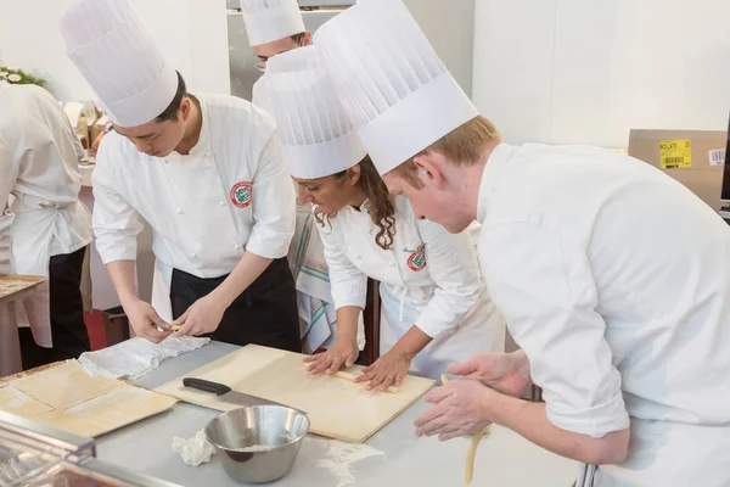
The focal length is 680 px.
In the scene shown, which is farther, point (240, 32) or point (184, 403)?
point (240, 32)

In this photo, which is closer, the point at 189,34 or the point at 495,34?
the point at 495,34

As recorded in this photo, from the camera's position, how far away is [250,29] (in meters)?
2.44

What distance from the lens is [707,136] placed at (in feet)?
7.82

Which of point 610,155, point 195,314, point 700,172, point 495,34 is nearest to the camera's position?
point 610,155

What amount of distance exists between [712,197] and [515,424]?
1831 millimetres

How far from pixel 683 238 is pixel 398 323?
0.94m

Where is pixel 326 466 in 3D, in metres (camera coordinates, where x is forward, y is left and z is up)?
(1.09, 0.06, -0.36)

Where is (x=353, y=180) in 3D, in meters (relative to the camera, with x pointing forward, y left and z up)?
(1.49, 0.03, 0.14)

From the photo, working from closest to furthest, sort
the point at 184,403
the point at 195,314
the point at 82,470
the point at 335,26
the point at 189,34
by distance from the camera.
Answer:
1. the point at 82,470
2. the point at 335,26
3. the point at 184,403
4. the point at 195,314
5. the point at 189,34

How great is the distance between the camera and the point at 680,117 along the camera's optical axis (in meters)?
2.66

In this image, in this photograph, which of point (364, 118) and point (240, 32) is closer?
point (364, 118)

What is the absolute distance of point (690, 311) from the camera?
82 centimetres

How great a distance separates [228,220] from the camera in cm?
177

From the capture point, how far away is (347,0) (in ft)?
9.48

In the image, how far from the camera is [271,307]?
1.95 metres

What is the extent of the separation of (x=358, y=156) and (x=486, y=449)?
2.20 feet

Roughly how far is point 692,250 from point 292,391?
815 mm

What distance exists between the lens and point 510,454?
3.65 ft

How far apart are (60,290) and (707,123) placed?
8.24ft

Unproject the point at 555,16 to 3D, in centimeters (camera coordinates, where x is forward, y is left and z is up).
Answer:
(287, -80, 96)

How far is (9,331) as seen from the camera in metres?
2.14

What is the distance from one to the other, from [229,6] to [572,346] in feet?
9.61
